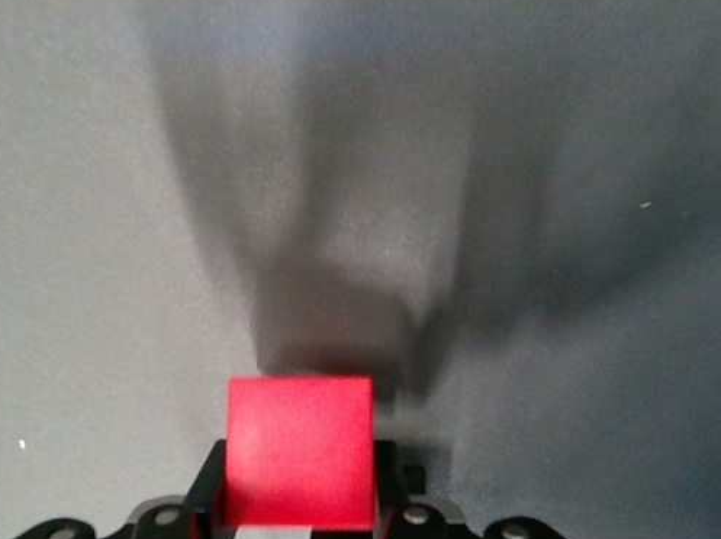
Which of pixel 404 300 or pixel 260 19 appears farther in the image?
pixel 404 300

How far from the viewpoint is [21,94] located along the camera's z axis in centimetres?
12.6

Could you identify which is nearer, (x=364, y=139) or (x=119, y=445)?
(x=364, y=139)

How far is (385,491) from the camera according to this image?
12.9cm

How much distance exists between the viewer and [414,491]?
181mm

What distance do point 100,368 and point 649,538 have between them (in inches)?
7.55

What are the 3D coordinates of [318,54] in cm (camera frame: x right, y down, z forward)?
(-0.9, -4.5, 11.8)

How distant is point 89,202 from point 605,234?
0.13 meters

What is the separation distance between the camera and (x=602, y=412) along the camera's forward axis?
0.542ft

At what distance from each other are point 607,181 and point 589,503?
0.377 ft

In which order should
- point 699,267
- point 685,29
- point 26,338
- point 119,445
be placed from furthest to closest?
point 119,445, point 26,338, point 699,267, point 685,29

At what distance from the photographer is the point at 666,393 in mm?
160

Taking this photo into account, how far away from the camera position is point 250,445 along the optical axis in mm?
132

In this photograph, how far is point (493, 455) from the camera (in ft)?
0.58

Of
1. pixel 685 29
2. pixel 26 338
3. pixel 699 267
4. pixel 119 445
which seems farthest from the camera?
pixel 119 445

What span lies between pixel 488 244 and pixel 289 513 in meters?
0.08

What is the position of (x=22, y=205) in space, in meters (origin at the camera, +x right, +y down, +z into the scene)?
(-0.088, -0.017, 0.141)

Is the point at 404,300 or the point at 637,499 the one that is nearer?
the point at 404,300

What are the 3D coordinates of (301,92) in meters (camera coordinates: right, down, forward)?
(-0.013, -0.039, 0.122)

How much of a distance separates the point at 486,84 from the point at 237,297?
3.25 inches

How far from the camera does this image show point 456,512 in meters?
0.13

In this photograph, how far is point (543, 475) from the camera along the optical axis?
18.1 centimetres

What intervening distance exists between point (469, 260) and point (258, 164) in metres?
0.06
